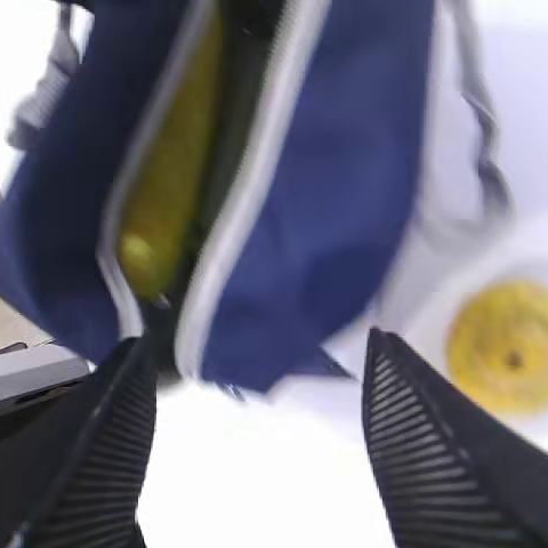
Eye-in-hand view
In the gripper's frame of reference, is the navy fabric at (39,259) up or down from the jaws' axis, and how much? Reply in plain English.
The gripper's vertical error to the navy fabric at (39,259), expressed in its own frame, is 1.0 in down.
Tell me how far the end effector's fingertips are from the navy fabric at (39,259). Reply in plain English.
The separation between the fingertips and the navy fabric at (39,259) measures 5.8 in.
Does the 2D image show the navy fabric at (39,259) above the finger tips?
Yes.
